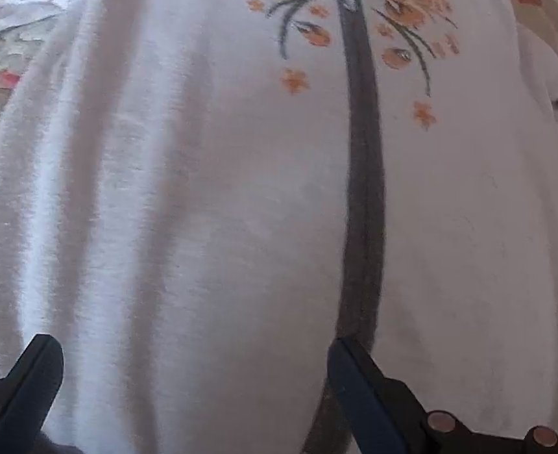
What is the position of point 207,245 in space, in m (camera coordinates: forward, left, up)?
(0.176, 0.032, -0.008)

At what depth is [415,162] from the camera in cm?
22.1

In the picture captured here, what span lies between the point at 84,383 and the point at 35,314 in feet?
0.125

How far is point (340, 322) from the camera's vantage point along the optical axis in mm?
176

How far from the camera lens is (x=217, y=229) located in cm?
18.0

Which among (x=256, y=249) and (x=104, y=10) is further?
(x=104, y=10)

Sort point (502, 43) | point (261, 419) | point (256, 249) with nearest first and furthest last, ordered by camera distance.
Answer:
point (261, 419)
point (256, 249)
point (502, 43)

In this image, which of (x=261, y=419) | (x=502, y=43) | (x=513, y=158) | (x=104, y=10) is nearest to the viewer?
(x=261, y=419)

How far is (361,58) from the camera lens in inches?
9.56

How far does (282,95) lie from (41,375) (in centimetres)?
18.7

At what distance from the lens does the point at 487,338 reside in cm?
19.7

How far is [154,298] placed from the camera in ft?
0.532

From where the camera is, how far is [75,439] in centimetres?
14.2

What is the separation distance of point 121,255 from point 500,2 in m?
0.459

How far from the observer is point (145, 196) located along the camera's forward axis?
177mm

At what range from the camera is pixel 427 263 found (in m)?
0.200

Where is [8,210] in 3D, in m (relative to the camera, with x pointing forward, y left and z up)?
(0.155, 0.125, 0.008)

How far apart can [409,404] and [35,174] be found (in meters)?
0.180

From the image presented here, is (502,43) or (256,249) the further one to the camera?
(502,43)

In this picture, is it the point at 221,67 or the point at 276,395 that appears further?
the point at 221,67

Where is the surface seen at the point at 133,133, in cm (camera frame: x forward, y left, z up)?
(18.7, 7.2, 4.8)

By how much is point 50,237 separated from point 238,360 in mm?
100

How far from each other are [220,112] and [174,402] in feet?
0.477
